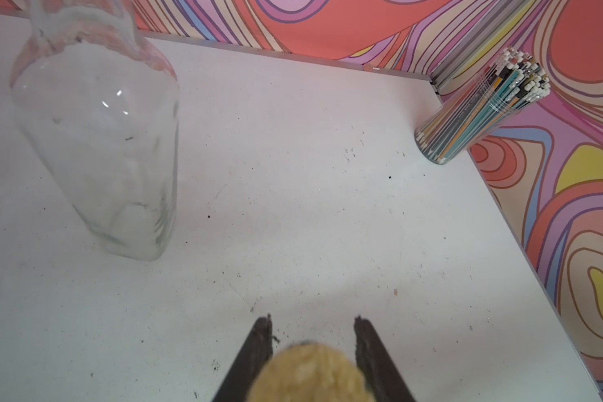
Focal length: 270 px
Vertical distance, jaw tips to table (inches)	7.9
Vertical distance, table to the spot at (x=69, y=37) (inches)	8.5
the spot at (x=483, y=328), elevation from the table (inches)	0.0
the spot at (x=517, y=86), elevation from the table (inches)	6.7
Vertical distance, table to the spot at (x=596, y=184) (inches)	4.8
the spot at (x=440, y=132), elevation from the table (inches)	1.9
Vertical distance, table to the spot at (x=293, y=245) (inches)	0.0
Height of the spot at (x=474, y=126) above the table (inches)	3.7
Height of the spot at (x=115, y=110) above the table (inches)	7.6
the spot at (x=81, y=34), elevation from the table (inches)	8.5
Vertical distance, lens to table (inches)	11.8
